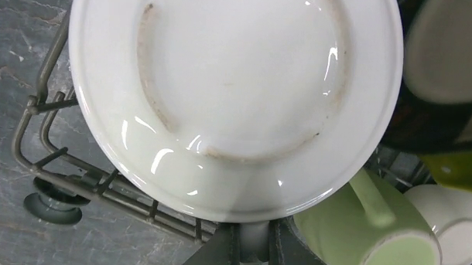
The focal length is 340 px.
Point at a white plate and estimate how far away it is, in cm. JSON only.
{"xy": [236, 91], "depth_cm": 10.6}
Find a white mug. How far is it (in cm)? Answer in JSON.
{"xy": [453, 230], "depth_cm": 28.0}
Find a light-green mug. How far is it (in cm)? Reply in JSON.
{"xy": [367, 237], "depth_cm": 19.8}
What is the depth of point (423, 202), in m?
0.291
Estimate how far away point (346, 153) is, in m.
0.112
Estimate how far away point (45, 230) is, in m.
0.268
